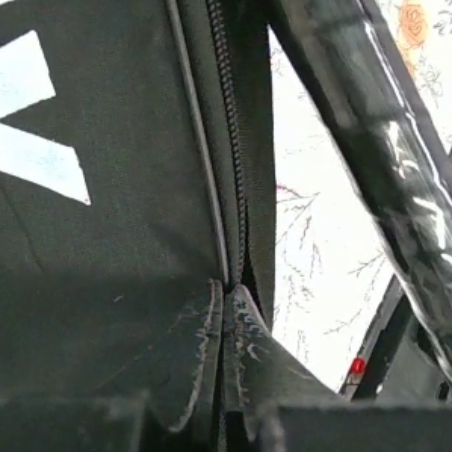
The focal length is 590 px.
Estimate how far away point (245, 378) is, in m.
0.087
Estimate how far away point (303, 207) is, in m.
0.280
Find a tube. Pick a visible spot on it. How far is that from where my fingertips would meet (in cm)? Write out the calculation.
Where the fingertips would meet: at (221, 300), depth ≈ 14.9 cm
Tube: at (328, 21), depth ≈ 13.7 cm
Forward = object depth − fingertip depth = 13.7 − 14.9 = -1.2 cm
Right of the fingertips ≈ 2.5 cm
Down from the fingertips ≈ -6.6 cm
Distance = √(forward² + right² + down²) = √((-1.2)² + 2.5² + (-6.6)²) = 7.2 cm
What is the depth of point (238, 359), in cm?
9.5
